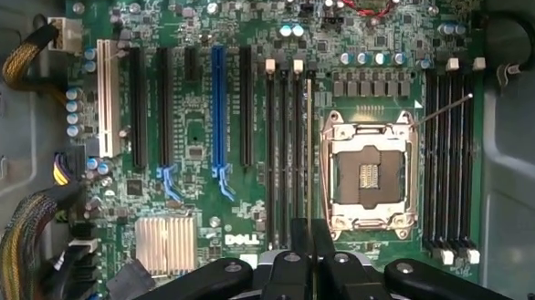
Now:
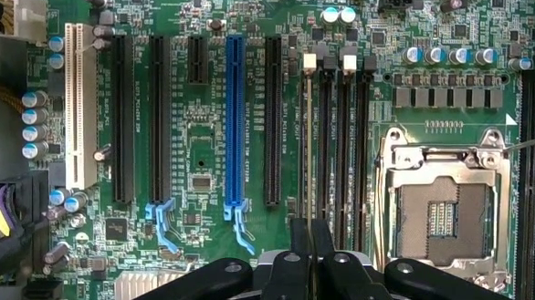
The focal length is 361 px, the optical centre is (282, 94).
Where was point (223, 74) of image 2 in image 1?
[210, 74]
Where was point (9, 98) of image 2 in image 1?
[57, 93]
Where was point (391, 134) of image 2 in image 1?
[331, 115]
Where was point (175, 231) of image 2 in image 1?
[177, 188]
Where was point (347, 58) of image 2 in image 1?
[296, 62]
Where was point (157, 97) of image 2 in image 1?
[163, 91]
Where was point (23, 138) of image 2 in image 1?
[67, 121]
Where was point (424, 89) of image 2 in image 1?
[354, 83]
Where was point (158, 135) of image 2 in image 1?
[164, 118]
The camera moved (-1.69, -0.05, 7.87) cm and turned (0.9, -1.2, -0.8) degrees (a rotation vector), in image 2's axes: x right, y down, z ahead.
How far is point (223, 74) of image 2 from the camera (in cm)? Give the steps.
Match in image 1: (210, 74)
Lens distortion: small
Corrected for the turn = (210, 74) rotated by (-0.9, 1.2, 0.8) degrees = (218, 79)
Shift in x = 218 - 223 = -5 px, too small to triangulate
Estimated depth ≈ 19.9 cm
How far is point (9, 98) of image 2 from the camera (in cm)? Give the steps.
Match in image 1: (57, 93)
Lens distortion: small
Corrected for the turn = (57, 93) rotated by (-0.9, 1.2, 0.8) degrees = (67, 96)
Shift in x = 67 - 9 = 58 px
Pixels from centre = 67 - 282 = -215 px
Depth = (focal length · move right - pixels from centre · move ahead) / shift = (361 · (-1.69) - (-215) · 7.87) / 58 = (-610.09 - (-1692.05)) / 58 = 1081.96 / 58 = 18.7 cm
